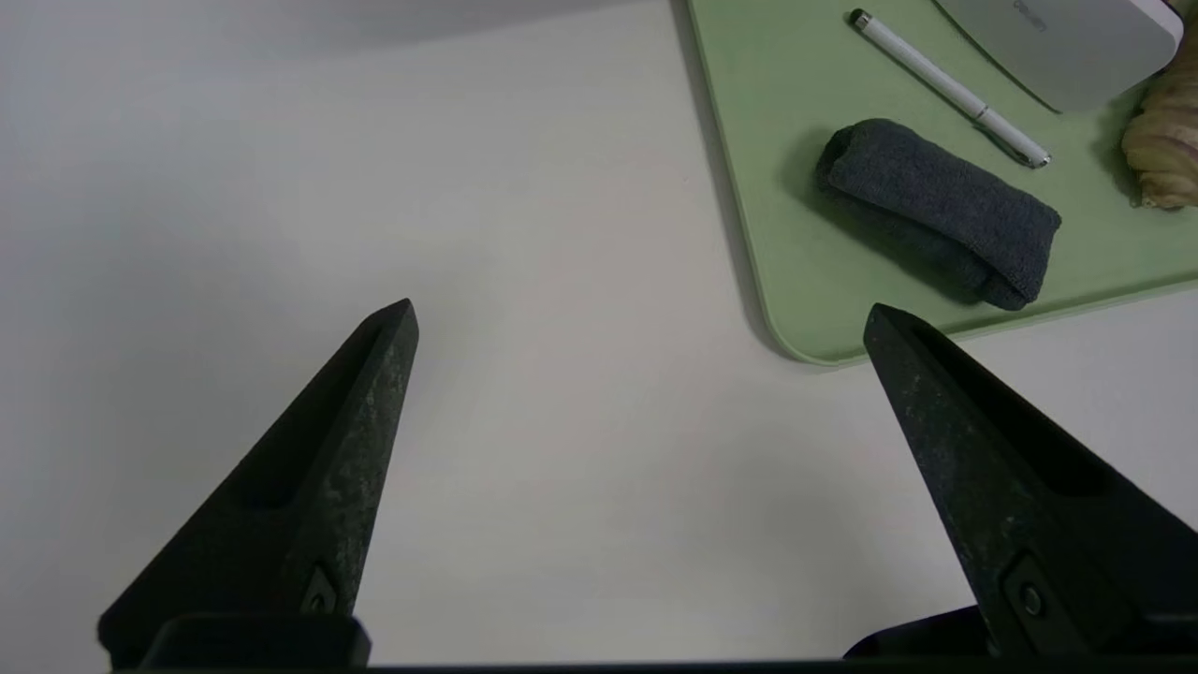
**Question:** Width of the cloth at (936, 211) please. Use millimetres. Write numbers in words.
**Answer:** Fifty-one millimetres.

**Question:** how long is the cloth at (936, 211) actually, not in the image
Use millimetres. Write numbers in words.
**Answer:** One hundred twenty-five millimetres.

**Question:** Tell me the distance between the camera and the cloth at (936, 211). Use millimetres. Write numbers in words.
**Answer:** Two hundred eighty-nine millimetres.

